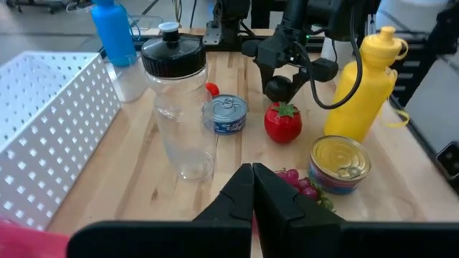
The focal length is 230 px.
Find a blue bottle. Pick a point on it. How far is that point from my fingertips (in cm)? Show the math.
Where the fingertips would meet: at (252, 171), depth ≈ 11.0 cm
Blue bottle: at (109, 13), depth ≈ 53.1 cm
Ahead = object depth - fingertip depth = 53.1 - 11.0 = 42.1 cm
Right of the fingertips ≈ -29.1 cm
Down from the fingertips ≈ -28.9 cm
Distance = sqrt(ahead^2 + right^2 + down^2) = sqrt(42.1^2 + (-29.1)^2 + (-28.9)^2) = 58.8 cm
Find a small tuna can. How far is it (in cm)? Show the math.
Position in the image: (340, 165)
Opposite edges: (332, 193), (346, 137)
Size in pixels = sqrt((346 - 332)^2 + (193 - 137)^2) = 58 px
Actual size ≈ 9.1 cm
Depth = focal length * actual size / size in pixels = 230 * 9.1 / 58 = 36.1 cm
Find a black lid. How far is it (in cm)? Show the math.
Position in the image: (173, 51)
Opposite edges: (141, 49), (204, 49)
Size in pixels = 204 - 141 = 63 px
Actual size ≈ 6.2 cm
Depth = focal length * actual size / size in pixels = 230 * 6.2 / 63 = 22.6 cm
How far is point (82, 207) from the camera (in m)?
0.33
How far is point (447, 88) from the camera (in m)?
2.02
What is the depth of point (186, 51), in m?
0.23
